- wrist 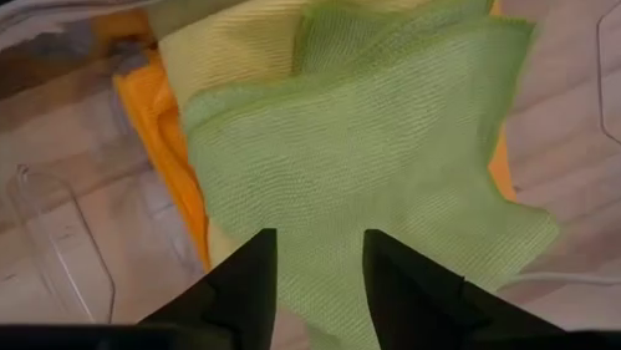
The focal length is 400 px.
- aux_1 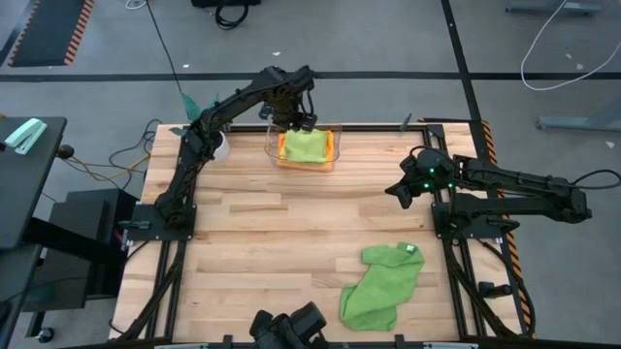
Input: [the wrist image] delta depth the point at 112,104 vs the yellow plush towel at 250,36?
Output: 38 millimetres.
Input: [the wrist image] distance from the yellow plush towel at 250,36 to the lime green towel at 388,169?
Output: 84 millimetres.
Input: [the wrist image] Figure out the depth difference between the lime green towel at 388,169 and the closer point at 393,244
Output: 72 millimetres.
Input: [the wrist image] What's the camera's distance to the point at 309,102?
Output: 151 millimetres.
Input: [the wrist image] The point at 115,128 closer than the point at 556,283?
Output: Yes.
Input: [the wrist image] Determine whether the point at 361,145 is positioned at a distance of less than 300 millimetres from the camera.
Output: Yes.
